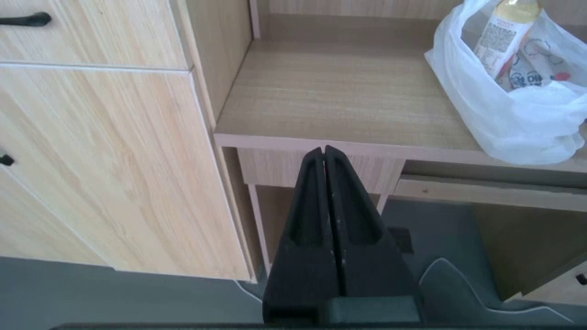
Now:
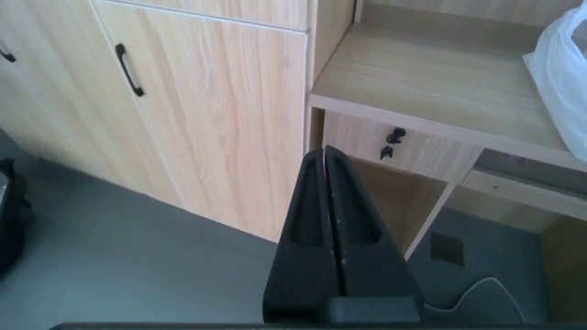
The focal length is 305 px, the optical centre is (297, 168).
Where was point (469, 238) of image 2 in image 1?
[413, 224]
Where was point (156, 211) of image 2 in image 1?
[79, 276]
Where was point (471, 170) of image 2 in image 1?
[400, 179]
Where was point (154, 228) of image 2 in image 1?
[80, 298]
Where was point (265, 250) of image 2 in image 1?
[215, 290]
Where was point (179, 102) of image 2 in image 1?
[63, 163]
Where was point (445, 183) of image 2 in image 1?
[378, 196]
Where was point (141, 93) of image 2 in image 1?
[10, 161]
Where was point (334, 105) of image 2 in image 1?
[244, 142]
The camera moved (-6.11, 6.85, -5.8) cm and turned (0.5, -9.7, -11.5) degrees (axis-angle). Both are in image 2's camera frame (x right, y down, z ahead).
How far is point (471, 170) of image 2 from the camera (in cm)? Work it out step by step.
In image 1: (400, 179)
Lens distortion: small
Without the rotation = (400, 179) rotated by (-0.5, 9.7, 11.5) degrees = (456, 210)
Shift in y = 210 - 170 = 40 px
Pixels from centre = 210 - 168 = 42 px
Depth = (focal length × move down - pixels from centre × move ahead) / shift = (305 × 6.85 - 42 × (-5.8)) / 40 = (2089.25 - (-243.6)) / 40 = 2332.85 / 40 = 58.3 cm
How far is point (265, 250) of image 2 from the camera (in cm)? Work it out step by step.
In image 1: (215, 290)
Lens distortion: small
Without the rotation = (215, 290) rotated by (-0.5, 9.7, 11.5) degrees = (246, 275)
Shift in y = 275 - 250 = 25 px
Pixels from centre = 275 - 168 = 107 px
Depth = (focal length × move down - pixels from centre × move ahead) / shift = (305 × 6.85 - 107 × (-5.8)) / 25 = (2089.25 - (-620.6)) / 25 = 2709.85 / 25 = 108.4 cm
